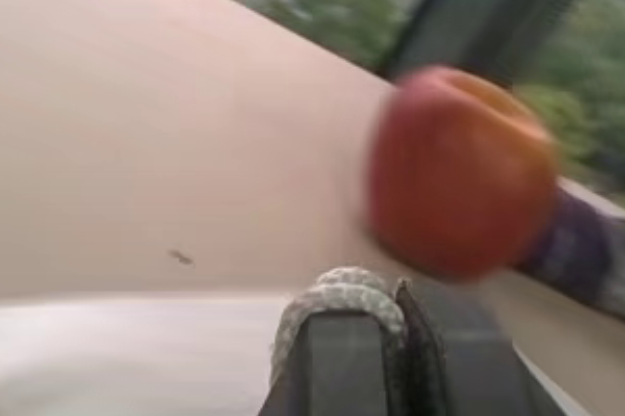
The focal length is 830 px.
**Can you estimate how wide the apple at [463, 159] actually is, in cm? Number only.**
8.1

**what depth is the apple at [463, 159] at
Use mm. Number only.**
320

